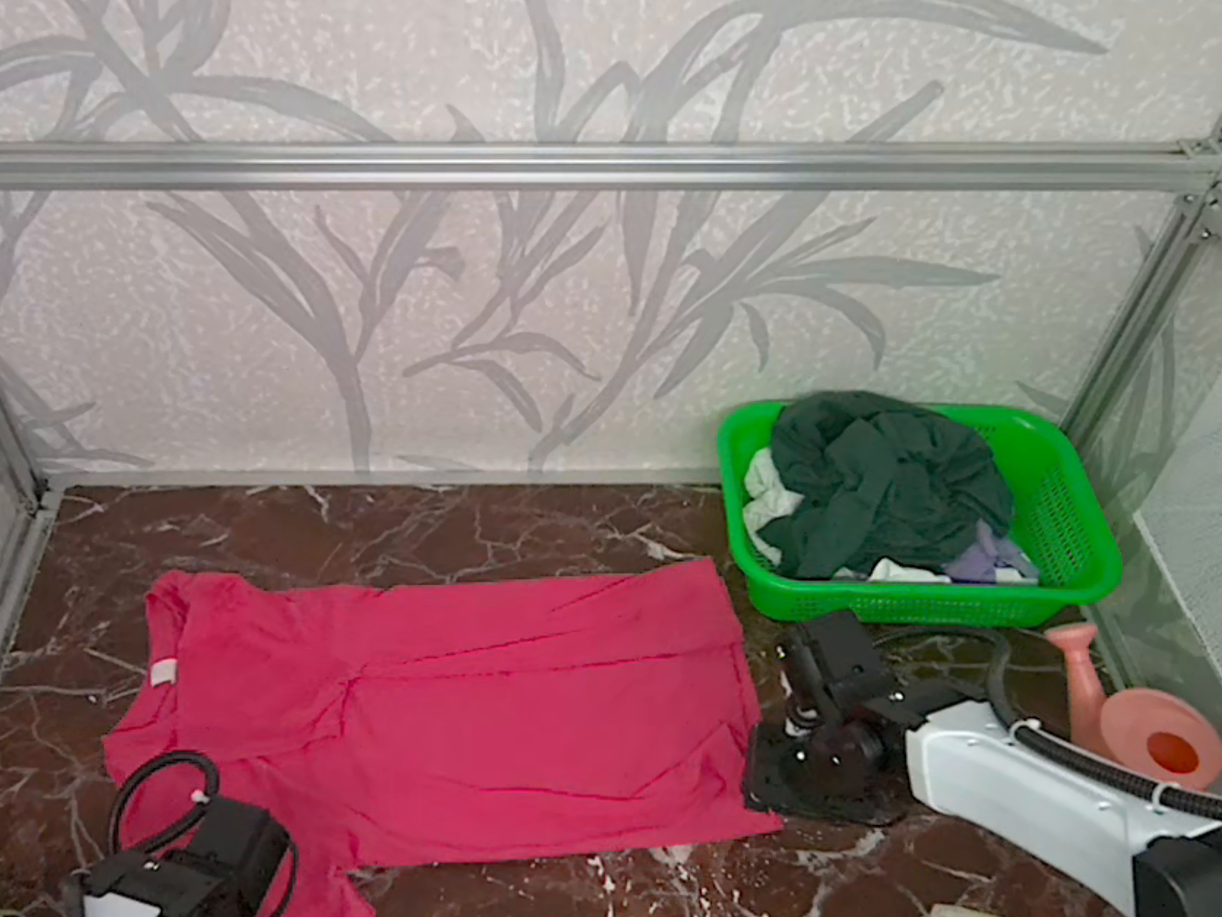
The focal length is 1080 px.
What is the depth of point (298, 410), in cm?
120.9
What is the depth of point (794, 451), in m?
1.159
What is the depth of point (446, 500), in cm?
122.9
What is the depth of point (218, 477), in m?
1.279
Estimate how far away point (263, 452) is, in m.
1.263
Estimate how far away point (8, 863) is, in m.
0.946
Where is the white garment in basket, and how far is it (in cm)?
(769, 499), 118.6 cm
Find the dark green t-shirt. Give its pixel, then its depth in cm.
(879, 477), 106.5 cm
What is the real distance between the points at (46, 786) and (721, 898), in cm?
61.7
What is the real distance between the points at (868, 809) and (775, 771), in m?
0.078
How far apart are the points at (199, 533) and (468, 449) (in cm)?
32.0
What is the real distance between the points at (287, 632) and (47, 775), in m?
0.258
